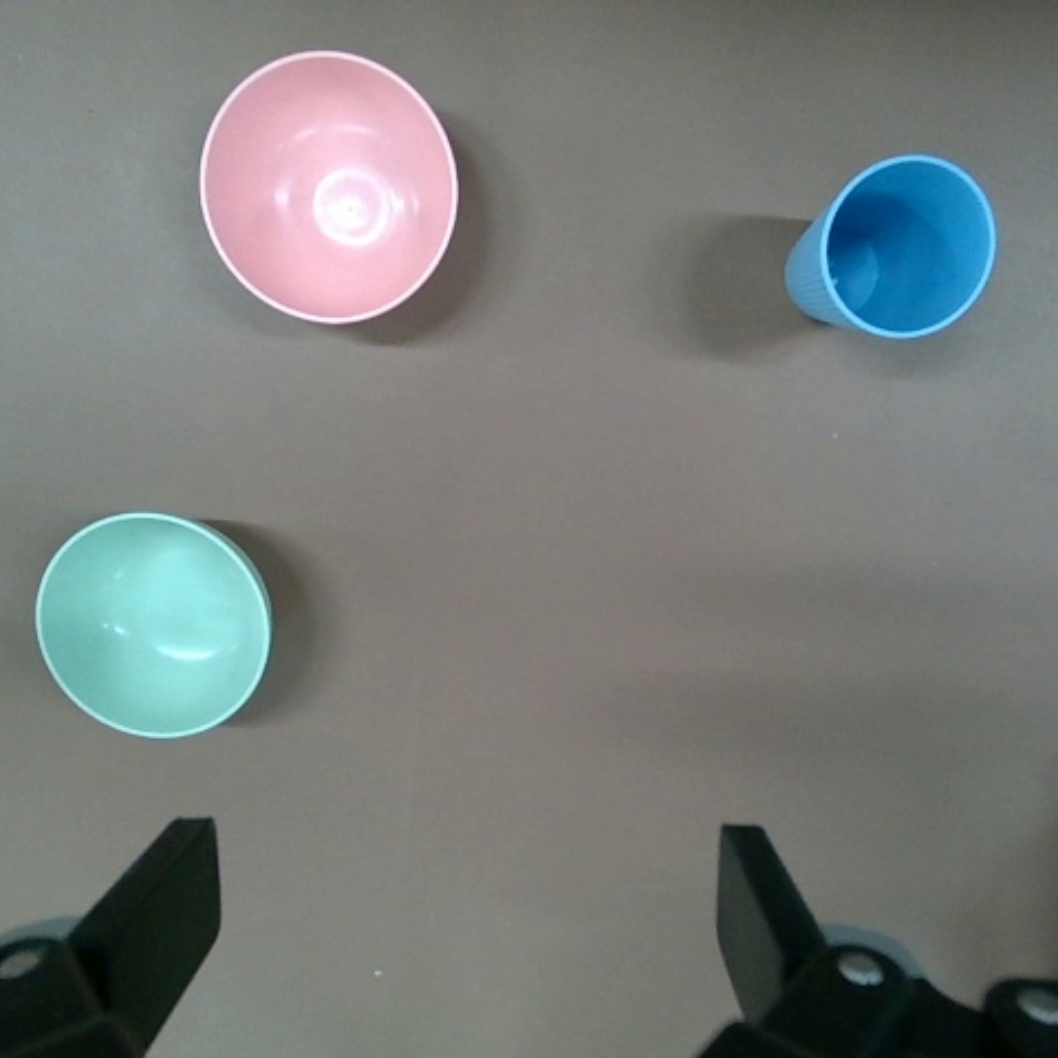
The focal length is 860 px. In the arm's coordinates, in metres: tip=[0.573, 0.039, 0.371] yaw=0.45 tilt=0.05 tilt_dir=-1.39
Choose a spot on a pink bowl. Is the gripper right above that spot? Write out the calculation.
Pink bowl: pixel (329, 177)
Spot straight below the gripper: (515, 534)
Error right in the image ≈ -0.101 m
Error up in the image ≈ 0.209 m
Image right, in the arm's axes = (cos(yaw), sin(yaw)) = (cos(0.45), sin(0.45)) = (0.900, 0.435)
Image up, in the arm's axes = (-sin(yaw), cos(yaw)) = (-0.435, 0.900)
Move = error right × image right + error up × image up = -0.101 × (0.900, 0.435) + 0.209 × (-0.435, 0.900) = (-0.182, 0.144) m
Goal = tip + move = (0.573, 0.039) + (-0.182, 0.144) = (0.391, 0.183) m
Length of the move = √((-0.182)² + 0.144²) = 0.232 m
Lined up (within 0.02 m)? 0.232 ≥ 0.02, so no
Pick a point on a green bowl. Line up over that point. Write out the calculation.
Green bowl: pixel (153, 605)
Spot straight below the gripper: (515, 534)
Error right in the image ≈ -0.230 m
Error up in the image ≈ -0.041 m
Image right, in the arm's axes = (cos(yaw), sin(yaw)) = (cos(0.45), sin(0.45)) = (0.900, 0.435)
Image up, in the arm's axes = (-sin(yaw), cos(yaw)) = (-0.435, 0.900)
Move = error right × image right + error up × image up = -0.230 × (0.900, 0.435) + (-0.041) × (-0.435, 0.900) = (-0.189, -0.137) m
Goal = tip + move = (0.573, 0.039) + (-0.189, -0.137) = (0.384, -0.098) m
Length of the move = √((-0.189)² + (-0.137)²) = 0.233 m
Lined up already (within 0.02 m)? 0.233 ≥ 0.02, so no
